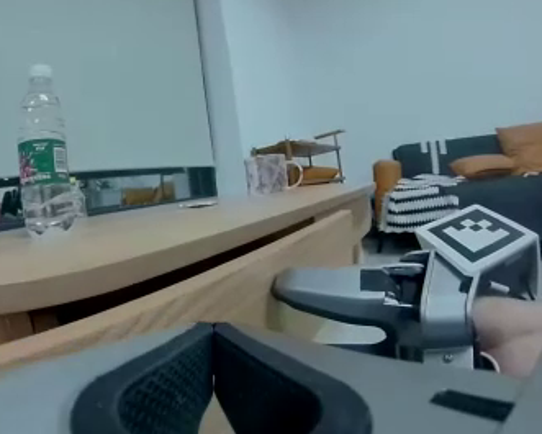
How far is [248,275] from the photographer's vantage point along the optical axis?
0.164 m

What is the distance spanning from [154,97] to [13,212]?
2.987 feet

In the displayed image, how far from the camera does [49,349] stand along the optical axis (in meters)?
0.064

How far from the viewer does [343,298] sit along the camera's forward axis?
0.523 ft

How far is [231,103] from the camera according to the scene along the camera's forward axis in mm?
1373

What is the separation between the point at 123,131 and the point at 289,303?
1165 mm

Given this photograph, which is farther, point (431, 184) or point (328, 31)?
point (328, 31)

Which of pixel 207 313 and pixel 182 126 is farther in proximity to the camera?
pixel 182 126

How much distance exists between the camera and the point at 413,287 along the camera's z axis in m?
0.157

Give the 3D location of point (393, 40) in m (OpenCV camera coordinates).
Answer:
(1.058, -1.388, 1.713)

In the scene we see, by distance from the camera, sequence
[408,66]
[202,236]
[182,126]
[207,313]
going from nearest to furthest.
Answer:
[207,313], [202,236], [182,126], [408,66]

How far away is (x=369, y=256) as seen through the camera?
149.5cm

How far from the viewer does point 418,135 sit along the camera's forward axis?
180.3 centimetres

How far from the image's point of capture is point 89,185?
40.49 inches

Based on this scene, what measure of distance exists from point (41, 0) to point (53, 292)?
1422 millimetres

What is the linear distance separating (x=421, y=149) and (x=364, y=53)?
3.015 feet

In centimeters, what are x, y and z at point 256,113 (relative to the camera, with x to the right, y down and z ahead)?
(-7.7, -65.3, 149.8)

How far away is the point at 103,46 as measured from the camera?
2.826 ft

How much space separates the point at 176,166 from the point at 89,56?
71.3 centimetres

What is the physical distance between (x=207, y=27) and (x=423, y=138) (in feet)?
5.762

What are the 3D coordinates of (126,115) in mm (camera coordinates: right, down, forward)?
(-676, -496, 997)

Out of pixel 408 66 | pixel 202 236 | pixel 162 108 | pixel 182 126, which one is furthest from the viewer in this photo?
pixel 408 66

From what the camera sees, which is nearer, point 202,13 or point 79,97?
point 79,97
